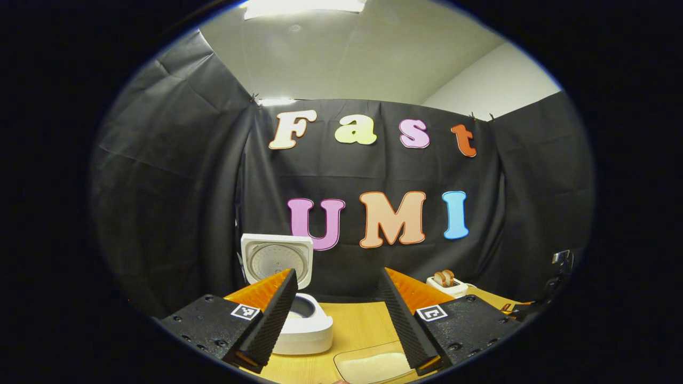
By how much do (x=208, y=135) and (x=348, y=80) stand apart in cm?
182.4

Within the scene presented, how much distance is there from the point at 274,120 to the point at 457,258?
144.3cm

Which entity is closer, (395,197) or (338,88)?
(395,197)

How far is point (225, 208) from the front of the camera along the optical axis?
2.305 feet

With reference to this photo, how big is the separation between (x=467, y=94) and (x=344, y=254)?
1964 mm

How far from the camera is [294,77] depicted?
5.159 ft

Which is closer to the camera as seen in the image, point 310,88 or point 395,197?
point 395,197

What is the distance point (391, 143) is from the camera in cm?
86.3

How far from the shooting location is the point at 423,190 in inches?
31.73

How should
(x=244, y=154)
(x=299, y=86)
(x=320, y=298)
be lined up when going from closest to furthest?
(x=320, y=298) → (x=244, y=154) → (x=299, y=86)

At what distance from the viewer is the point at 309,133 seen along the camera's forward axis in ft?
3.032

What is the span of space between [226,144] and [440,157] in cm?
118.2

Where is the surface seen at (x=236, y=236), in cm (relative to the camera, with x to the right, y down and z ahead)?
(-55.7, 25.2, 75.6)

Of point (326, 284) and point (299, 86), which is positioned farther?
point (299, 86)

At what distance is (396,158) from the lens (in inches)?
33.12

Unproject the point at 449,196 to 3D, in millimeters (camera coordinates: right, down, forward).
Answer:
(587, 8, 792)

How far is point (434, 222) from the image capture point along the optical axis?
2.568ft

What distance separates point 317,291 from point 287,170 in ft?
2.463

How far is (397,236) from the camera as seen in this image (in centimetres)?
78.4

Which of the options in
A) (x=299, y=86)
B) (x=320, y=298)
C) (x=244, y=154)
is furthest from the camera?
(x=299, y=86)

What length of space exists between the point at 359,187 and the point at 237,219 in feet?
2.161

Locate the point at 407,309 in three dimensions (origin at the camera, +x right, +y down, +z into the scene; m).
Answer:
(0.040, 0.079, 0.075)

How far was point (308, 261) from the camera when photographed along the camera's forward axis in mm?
506
